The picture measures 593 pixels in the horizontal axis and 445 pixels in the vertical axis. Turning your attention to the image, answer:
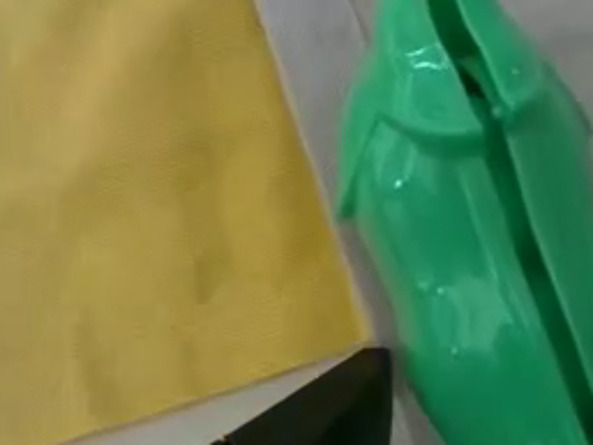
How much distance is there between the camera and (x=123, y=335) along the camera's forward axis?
128mm

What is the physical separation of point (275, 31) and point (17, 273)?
0.058 metres

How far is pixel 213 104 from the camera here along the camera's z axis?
0.419 feet

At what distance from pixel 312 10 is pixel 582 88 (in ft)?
0.148

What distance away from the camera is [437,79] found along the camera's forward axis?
9.0 centimetres

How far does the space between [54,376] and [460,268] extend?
0.244ft

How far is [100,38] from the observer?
0.445 feet

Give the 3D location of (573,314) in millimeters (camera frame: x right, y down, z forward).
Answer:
(32, 11, 81)

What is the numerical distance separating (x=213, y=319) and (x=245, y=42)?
0.147ft

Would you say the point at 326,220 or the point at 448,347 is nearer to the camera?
the point at 448,347

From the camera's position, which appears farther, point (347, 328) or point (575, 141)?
point (347, 328)

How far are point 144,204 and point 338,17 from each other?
4.3 centimetres

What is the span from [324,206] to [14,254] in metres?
0.053

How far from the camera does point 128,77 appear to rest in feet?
0.437

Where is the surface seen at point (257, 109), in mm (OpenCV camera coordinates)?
(-6, -18, 125)

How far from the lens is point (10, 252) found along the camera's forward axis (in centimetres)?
13.6

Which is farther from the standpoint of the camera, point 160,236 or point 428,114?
point 160,236

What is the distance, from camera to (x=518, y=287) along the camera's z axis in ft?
0.276

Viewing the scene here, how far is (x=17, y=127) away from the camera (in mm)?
139

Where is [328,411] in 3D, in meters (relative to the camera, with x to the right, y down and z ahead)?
(0.004, 0.021, 0.084)

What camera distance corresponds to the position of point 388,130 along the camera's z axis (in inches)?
3.74
